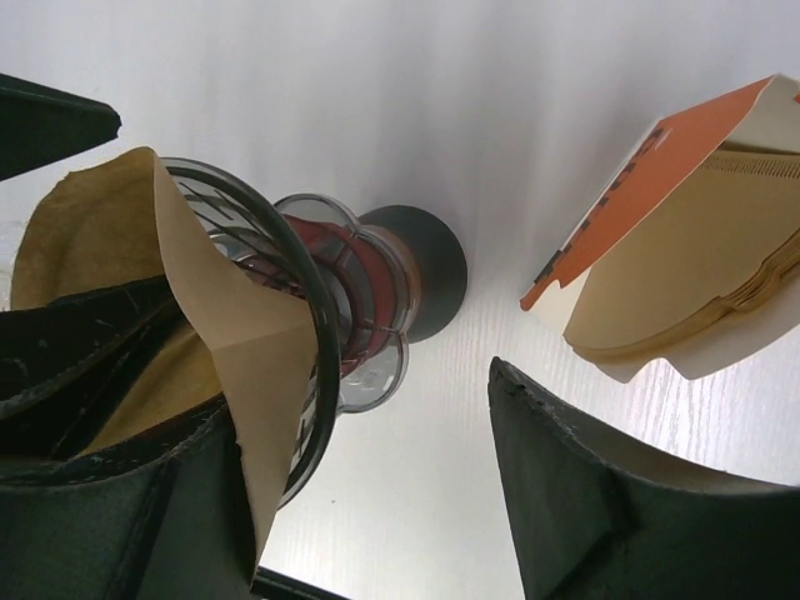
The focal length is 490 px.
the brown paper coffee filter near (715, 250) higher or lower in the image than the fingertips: higher
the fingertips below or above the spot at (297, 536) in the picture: above
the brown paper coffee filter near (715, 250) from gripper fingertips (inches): 5.8
